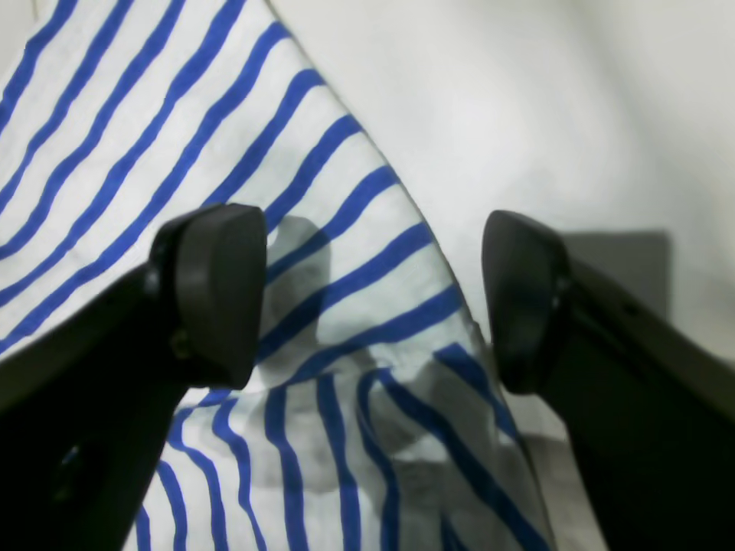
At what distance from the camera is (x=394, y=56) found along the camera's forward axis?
0.133 m

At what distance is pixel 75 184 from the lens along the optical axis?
0.172 meters

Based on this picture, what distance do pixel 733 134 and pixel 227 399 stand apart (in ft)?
0.571

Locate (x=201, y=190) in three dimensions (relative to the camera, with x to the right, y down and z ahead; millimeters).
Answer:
(-61, -32, 156)

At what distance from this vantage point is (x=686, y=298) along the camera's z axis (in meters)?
0.117

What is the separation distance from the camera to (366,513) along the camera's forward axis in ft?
0.436

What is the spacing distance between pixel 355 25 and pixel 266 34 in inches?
1.23

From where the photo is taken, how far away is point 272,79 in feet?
0.467

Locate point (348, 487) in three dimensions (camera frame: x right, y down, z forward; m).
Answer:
(-0.006, 0.068, 0.135)

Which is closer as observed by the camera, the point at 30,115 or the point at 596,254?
the point at 596,254

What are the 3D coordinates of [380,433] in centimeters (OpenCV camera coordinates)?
(0.4, 5.0, 13.2)

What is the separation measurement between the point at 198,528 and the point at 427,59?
0.616ft

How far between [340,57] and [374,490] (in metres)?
0.140

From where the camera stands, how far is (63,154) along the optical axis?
0.172 m

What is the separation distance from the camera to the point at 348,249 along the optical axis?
136mm

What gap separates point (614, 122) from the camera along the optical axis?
11.7 cm

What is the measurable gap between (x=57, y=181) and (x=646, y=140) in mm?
214

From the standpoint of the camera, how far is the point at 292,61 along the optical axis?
0.457 feet

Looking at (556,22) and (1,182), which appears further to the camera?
(1,182)

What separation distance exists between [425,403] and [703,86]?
11.6cm
